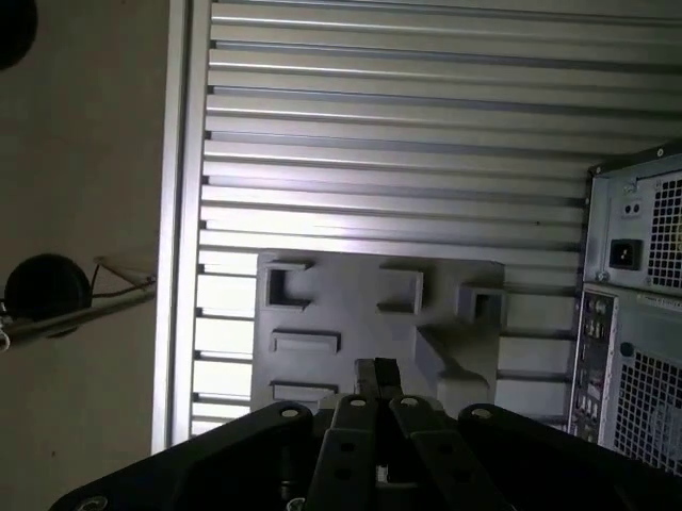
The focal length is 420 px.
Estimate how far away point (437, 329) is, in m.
0.370
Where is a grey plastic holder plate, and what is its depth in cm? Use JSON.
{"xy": [330, 309], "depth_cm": 36.9}
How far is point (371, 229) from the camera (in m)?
0.373
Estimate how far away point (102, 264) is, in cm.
117.3
